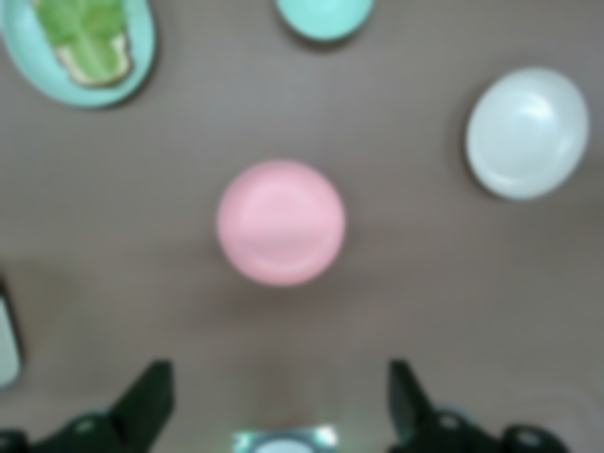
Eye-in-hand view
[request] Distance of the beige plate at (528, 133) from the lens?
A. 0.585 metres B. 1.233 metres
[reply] A.
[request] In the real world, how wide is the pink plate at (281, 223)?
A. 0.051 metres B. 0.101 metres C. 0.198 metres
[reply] C.
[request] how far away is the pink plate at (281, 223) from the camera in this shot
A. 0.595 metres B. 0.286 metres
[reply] A.
